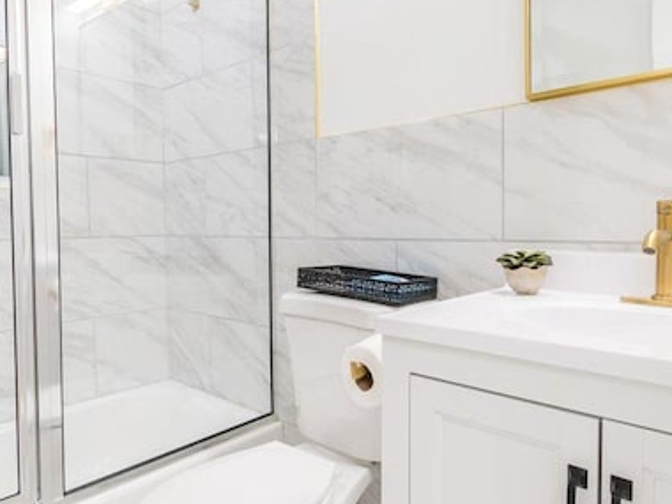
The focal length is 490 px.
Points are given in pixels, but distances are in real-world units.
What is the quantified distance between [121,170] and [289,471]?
1466mm

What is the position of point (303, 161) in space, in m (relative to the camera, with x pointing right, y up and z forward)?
(-0.10, 0.29, 1.56)

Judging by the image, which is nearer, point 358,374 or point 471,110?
point 358,374

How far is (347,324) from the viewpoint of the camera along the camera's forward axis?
3.82 ft

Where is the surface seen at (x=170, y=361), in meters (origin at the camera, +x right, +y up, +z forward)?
(-0.70, -0.47, 2.16)

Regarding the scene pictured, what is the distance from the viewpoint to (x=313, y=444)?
4.49ft

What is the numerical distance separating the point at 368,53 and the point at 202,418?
1.35m

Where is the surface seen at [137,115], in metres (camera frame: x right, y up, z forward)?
(-0.82, 0.57, 2.09)

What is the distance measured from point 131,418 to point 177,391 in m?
0.21

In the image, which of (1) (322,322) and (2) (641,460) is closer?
(2) (641,460)

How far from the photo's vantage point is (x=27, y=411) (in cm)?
133

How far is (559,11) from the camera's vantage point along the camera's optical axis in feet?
3.25

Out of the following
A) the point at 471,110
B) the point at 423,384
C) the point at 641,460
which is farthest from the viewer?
the point at 471,110

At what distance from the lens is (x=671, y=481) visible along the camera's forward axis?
502 millimetres

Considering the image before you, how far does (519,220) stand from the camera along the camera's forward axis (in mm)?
1062

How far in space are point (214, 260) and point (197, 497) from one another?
107 centimetres

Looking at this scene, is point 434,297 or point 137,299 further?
point 137,299

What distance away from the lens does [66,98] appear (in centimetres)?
167

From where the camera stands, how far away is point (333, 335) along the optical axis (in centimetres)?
120

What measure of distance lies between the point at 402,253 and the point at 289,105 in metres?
0.68

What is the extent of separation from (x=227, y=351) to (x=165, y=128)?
3.20ft

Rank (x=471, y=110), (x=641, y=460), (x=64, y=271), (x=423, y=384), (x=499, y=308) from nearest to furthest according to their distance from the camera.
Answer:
(x=641, y=460) < (x=423, y=384) < (x=499, y=308) < (x=471, y=110) < (x=64, y=271)

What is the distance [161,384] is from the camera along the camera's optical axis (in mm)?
2109
